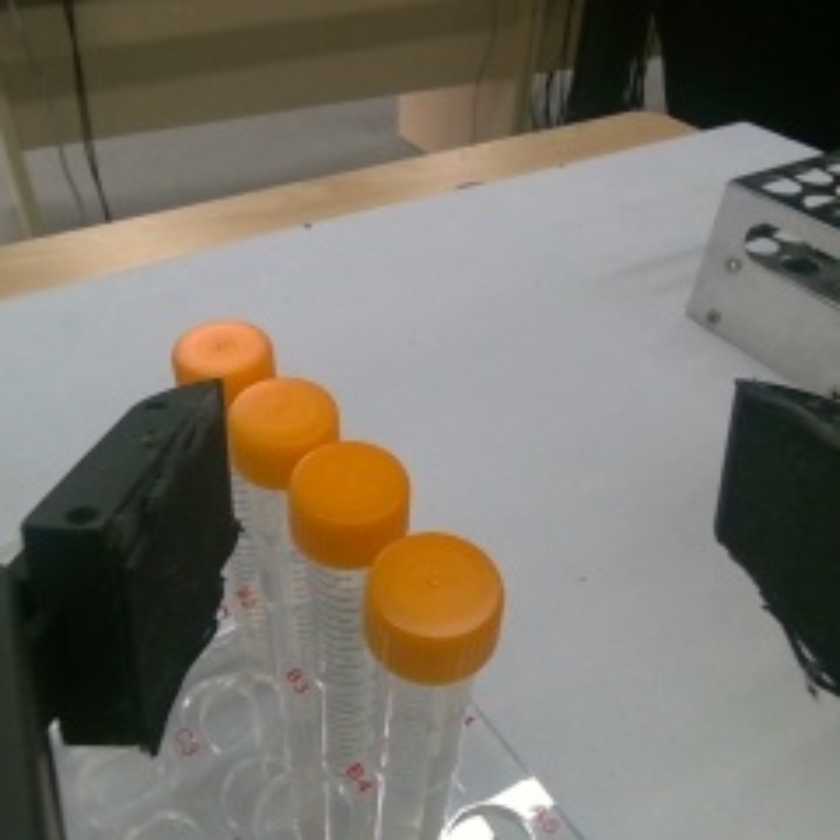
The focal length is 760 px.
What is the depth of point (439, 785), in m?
0.141
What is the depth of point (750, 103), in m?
1.288
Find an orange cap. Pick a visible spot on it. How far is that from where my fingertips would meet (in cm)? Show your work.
Where the fingertips would meet: pixel (466, 433), depth ≈ 11.2 cm
Orange cap: pixel (432, 603), depth ≈ 11.0 cm
Ahead = object depth - fingertip depth = 11.0 - 11.2 = -0.2 cm
Right of the fingertips ≈ -0.5 cm
Down from the fingertips ≈ 2.5 cm
Straight-line distance = sqrt(ahead^2 + right^2 + down^2) = sqrt((-0.2)^2 + (-0.5)^2 + 2.5^2) = 2.6 cm
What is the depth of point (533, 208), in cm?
48.6
